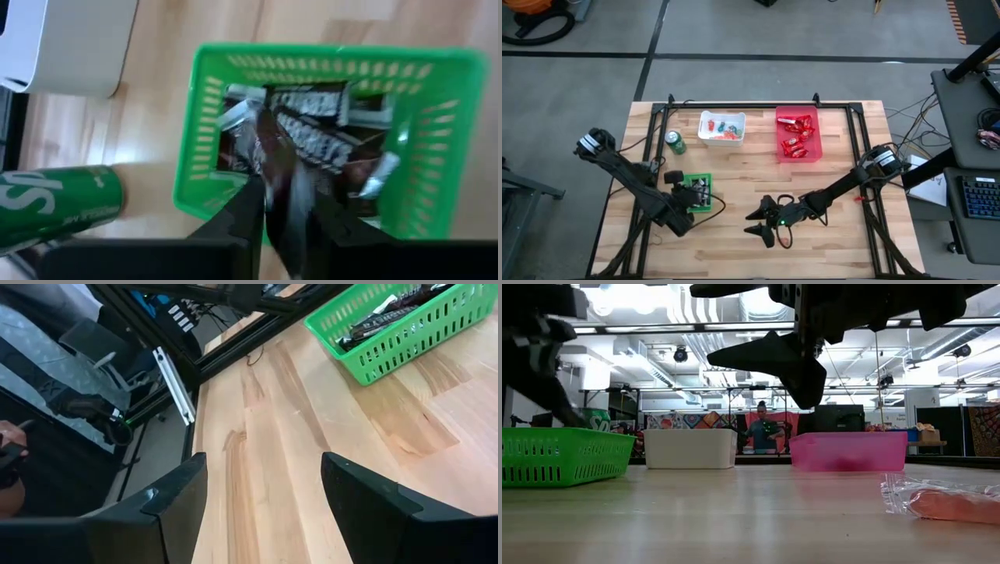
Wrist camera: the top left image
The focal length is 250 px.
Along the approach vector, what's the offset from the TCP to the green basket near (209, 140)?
80mm
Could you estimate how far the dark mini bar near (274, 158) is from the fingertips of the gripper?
22mm
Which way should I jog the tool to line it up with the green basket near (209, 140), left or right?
Left
